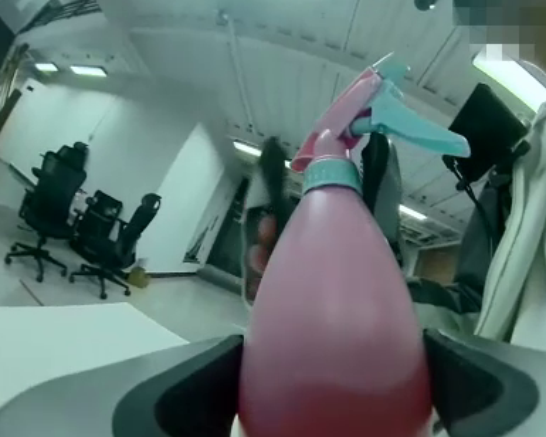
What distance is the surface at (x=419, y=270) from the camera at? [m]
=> approximately 3.782 m
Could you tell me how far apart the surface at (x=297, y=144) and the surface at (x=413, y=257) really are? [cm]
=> approximately 351.9 cm
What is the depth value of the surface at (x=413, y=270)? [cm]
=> approximately 390.0 cm
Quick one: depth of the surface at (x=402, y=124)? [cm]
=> approximately 9.3 cm
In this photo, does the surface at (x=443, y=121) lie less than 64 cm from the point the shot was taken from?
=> no
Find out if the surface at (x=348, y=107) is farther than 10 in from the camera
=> no
